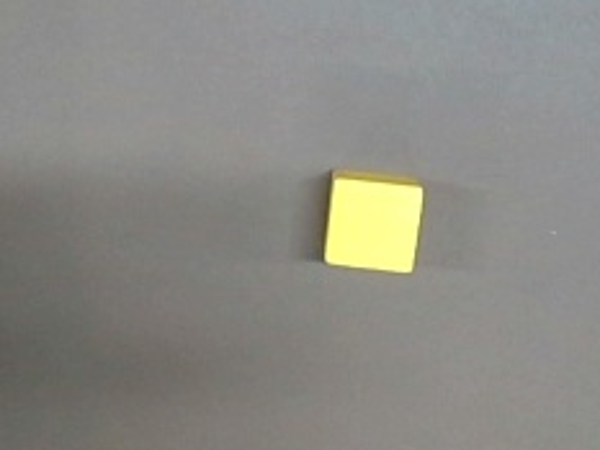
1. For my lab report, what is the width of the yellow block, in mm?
From the image, the width of the yellow block is estimated at 48 millimeters.
